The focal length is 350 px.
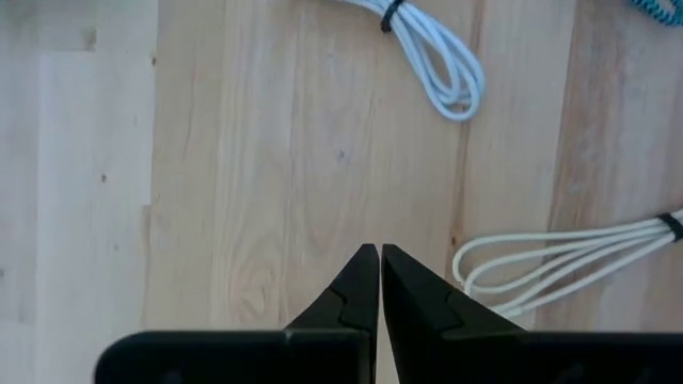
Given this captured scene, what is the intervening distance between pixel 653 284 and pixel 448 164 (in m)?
0.11

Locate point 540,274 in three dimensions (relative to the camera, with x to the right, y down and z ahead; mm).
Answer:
(99, 40, 173)

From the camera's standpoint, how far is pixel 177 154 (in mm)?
218

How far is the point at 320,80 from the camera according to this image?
0.638 ft

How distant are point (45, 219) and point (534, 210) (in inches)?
12.59

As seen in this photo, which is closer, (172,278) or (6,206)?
(172,278)

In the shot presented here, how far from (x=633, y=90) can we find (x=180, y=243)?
26.2 cm

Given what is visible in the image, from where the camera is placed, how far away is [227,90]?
207 millimetres

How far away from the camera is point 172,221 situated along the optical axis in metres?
0.22

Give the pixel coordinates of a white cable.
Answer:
(438,58)

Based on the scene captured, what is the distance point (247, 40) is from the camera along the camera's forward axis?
0.20 metres

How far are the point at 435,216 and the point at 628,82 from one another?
110 mm

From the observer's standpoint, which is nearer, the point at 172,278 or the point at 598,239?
the point at 598,239

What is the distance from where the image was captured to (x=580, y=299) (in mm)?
171

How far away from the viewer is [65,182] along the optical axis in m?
0.24

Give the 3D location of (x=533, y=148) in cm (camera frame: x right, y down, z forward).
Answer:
(9.5, -2.3, 17.3)

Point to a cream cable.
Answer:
(576, 261)

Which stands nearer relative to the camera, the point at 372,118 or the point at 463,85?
the point at 463,85

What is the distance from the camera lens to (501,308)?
178 mm
